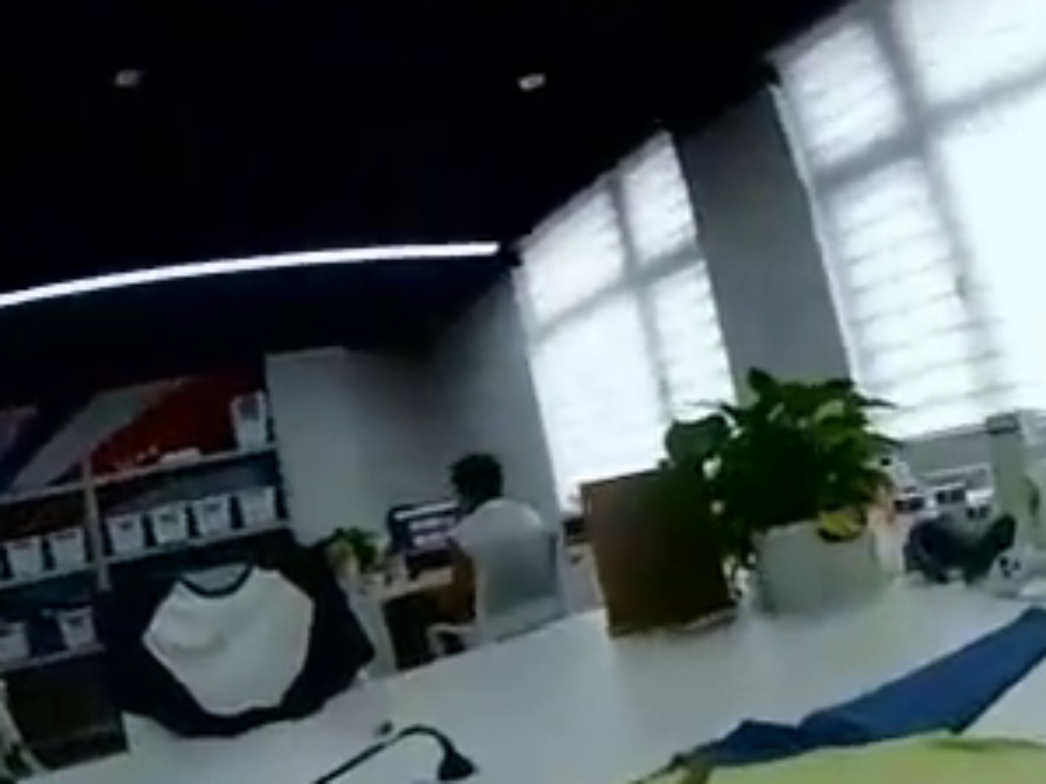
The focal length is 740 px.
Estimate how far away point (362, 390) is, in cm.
541.9
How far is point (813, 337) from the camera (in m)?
2.91
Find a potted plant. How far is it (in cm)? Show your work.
Position in the image: (785, 463)
Endpoints: (721, 540), (880, 438)
Apparent size = sqrt((880 - 721)^2 + (540 - 438)^2) = 189 px
Physical size: about 29.5 cm
Distance = focal length * physical size / apparent size = 740 * 29.5 / 189 = 115.5 cm
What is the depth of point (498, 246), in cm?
436.2
